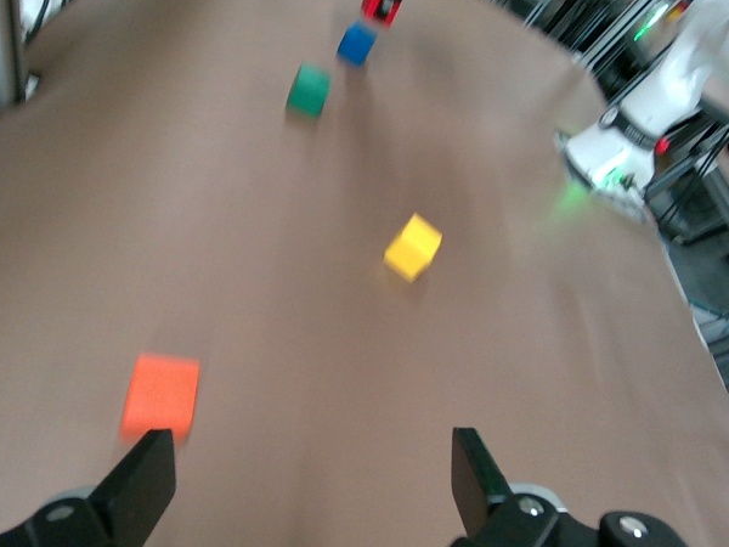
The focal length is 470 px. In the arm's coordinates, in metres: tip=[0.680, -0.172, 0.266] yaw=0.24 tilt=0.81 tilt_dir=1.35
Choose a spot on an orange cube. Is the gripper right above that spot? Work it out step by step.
Orange cube: at (163, 385)
Going straight down, the gripper lands at: (187, 524)
Offset right in the image ≈ -0.041 m
Offset up in the image ≈ 0.094 m
Image right, in the arm's axes = (cos(yaw), sin(yaw)) = (cos(0.24), sin(0.24)) = (0.971, 0.238)
Image up, in the arm's axes = (-sin(yaw), cos(yaw)) = (-0.238, 0.971)
Move = offset right * image right + offset up * image up = -0.041 * (0.971, 0.238) + 0.094 * (-0.238, 0.971) = (-0.062, 0.082) m
New position = tip + move = (0.680, -0.172) + (-0.062, 0.082) = (0.618, -0.090) m
Distance to move = sqrt((-0.062)^2 + 0.082^2) = 0.103 m
Lined up (within 0.02 m)? 0.103 >= 0.02, so no
